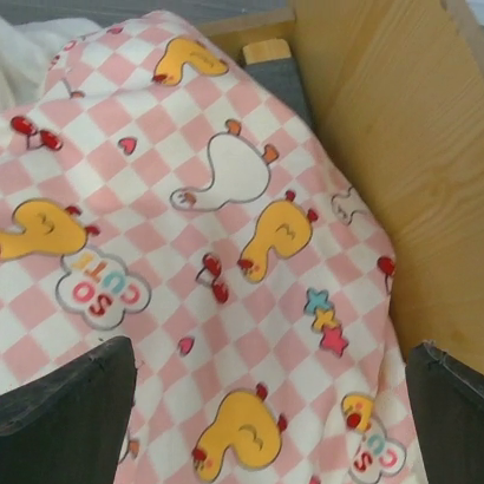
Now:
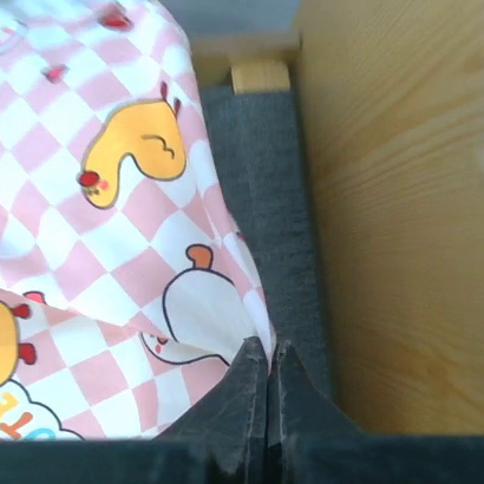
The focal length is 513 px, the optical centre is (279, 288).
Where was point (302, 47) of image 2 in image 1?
[297, 20]
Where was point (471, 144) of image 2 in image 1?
out of view
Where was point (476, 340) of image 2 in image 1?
[455, 130]
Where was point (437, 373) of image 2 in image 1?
[436, 188]
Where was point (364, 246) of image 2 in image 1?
[367, 140]
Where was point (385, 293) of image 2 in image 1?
[389, 164]
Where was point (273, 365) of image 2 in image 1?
on the gripper
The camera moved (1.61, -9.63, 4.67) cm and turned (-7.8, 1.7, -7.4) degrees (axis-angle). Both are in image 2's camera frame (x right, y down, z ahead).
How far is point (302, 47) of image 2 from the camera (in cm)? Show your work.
Same point in image 1: (297, 20)
Lens distortion: small
Corrected for the turn = (297, 20) rotated by (7.8, -1.7, 7.4) degrees = (325, -71)
Shift in y = -71 - 47 = -118 px
Pixels from centre = -71 - 288 = -359 px
Depth = (focal length * move down - pixels from centre * move ahead) / shift = (513 * (-9.63) - (-359) * 4.67) / (-118) = (-4940.19 - (-1676.53)) / (-118) = -3263.66 / (-118) = 27.7 cm
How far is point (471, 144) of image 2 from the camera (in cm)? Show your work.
Same point in image 1: out of view, so can't triangulate
Estimated depth ≈ 13.7 cm
